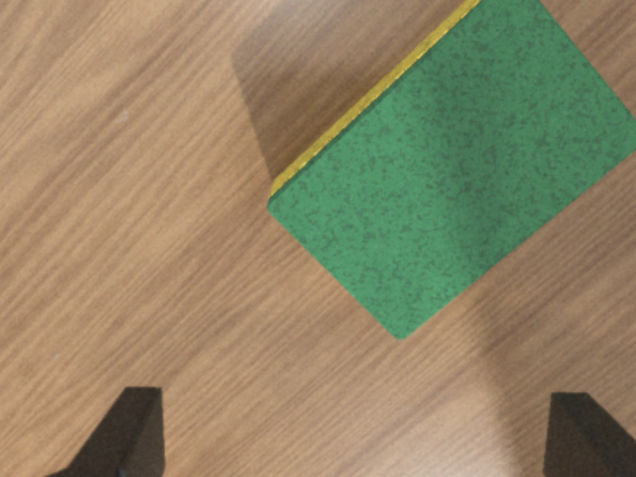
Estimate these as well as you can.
<question>checking depth order, the spot at pixel x=288, y=237 or the sponge seen at x=454, y=158 nearer the camera? Reply in plain English.</question>
<answer>The sponge seen at x=454, y=158, I think.</answer>
<question>If you measured from the camera, would the spot at pixel x=110, y=403 or the spot at pixel x=104, y=8 be closer? Reply in plain English.</question>
<answer>I'd say the spot at pixel x=104, y=8.</answer>
<question>What's the z-distance of the spot at pixel x=61, y=206 from the camera? Reply in plain English.</question>
<answer>It's 221 millimeters away.</answer>
<question>Checking: how far is the spot at pixel x=420, y=333 from my camera right now? Reply in plain English.</question>
<answer>Depth: 237 millimeters.</answer>
<question>What is the depth value of the spot at pixel x=197, y=438? Reply in plain English.</question>
<answer>251 millimeters, roughly.</answer>
<question>If you stretched a string from the spot at pixel x=420, y=333 straight to the sponge seen at x=454, y=158, how long would it be? Reply in plain English.</question>
<answer>Roughly 79 millimeters.</answer>
<question>The spot at pixel x=616, y=101 — depth? Reply in plain English.</question>
<answer>Depth: 181 millimeters.</answer>
